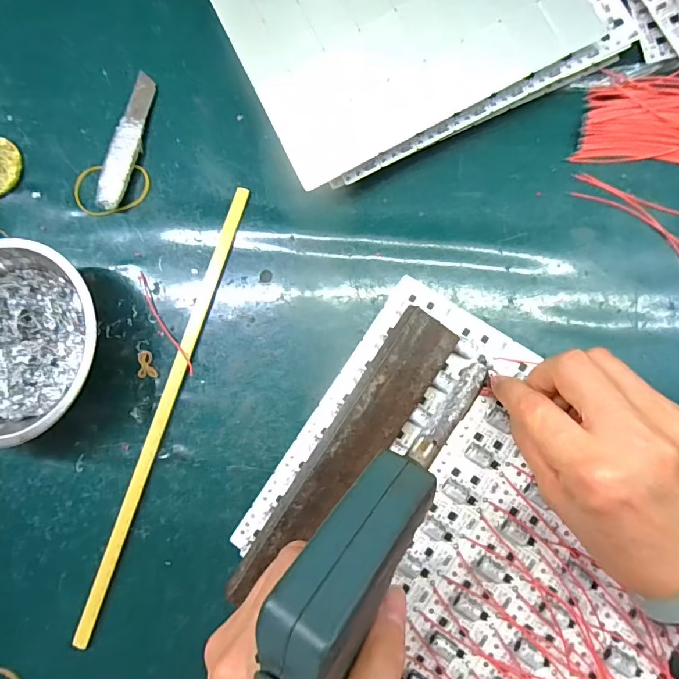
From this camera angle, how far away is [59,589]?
0.993 feet

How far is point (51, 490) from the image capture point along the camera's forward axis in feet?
1.018

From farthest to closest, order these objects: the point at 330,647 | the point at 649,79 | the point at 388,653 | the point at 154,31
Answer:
the point at 154,31
the point at 649,79
the point at 388,653
the point at 330,647

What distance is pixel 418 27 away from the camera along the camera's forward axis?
0.922 ft

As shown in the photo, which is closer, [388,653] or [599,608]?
[388,653]

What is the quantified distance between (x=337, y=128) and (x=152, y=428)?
229mm

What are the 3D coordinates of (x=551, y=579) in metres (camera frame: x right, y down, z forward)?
(0.123, 0.139, 0.258)

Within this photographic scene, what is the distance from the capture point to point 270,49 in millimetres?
292

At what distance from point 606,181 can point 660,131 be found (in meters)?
0.042

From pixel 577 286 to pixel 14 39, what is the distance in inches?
18.01

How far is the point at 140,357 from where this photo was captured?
30.5cm

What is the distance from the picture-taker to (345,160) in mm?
282

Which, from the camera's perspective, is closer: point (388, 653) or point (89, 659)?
point (388, 653)

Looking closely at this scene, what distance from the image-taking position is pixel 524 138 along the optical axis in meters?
0.293

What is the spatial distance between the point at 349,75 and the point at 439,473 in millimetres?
256

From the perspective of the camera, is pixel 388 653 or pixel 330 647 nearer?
pixel 330 647

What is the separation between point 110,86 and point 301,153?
0.176m

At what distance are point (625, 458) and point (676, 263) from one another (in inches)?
6.23

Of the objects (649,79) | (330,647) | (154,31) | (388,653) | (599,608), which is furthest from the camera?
(154,31)

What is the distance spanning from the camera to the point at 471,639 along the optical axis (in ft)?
0.850

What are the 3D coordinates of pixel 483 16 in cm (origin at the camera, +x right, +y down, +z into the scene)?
(8.9, -20.0, 27.5)

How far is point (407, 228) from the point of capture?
29.6 centimetres

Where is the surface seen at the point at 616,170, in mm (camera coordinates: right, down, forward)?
(178, -108, 285)
